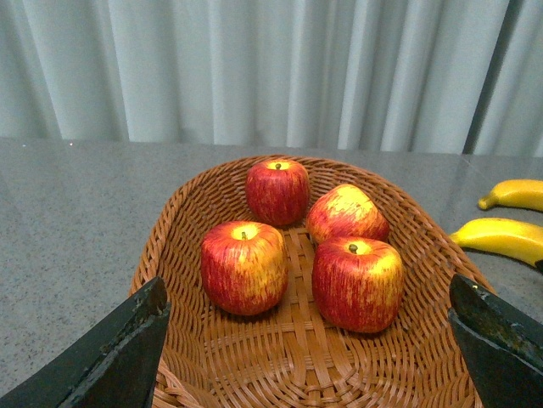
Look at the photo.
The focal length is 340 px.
Input: The apple located at 357,284 less wide than 100 mm?
Output: Yes
Input: Checking: how far is the apple located at 357,284 from my camera right now? Answer in a sentence.
Output: The apple located at 357,284 sits about 226 mm away.
Input: Need depth of the banana located at 510,193 from the camera. Tell me briefly.
Output: 458 mm from the camera.
